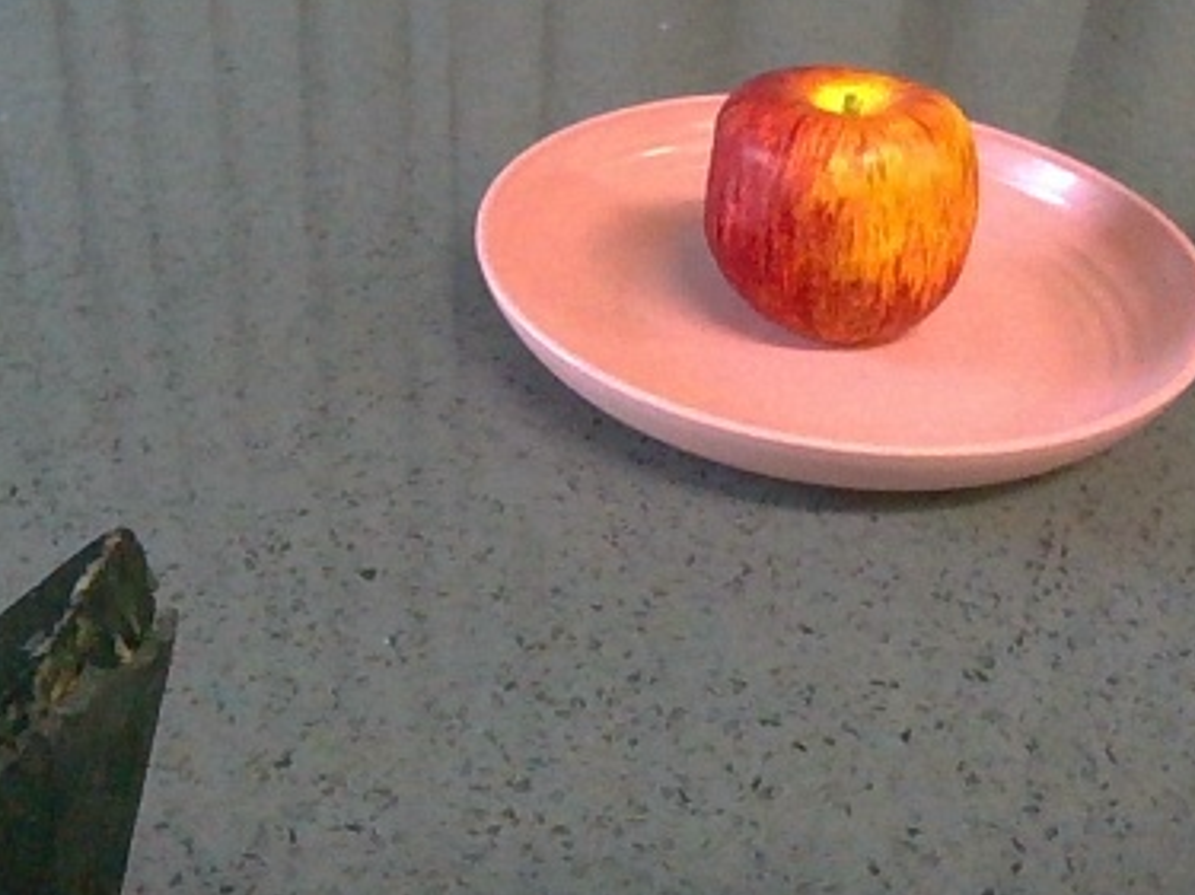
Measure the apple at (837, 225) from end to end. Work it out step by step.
Physical size ≈ 7.0 cm
Edges: (821, 342), (860, 68)
Size in the image = √((860 − 821)² + (342 − 68)²) = 277 px
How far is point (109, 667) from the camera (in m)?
0.087
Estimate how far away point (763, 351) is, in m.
0.332
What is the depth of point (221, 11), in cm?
59.4
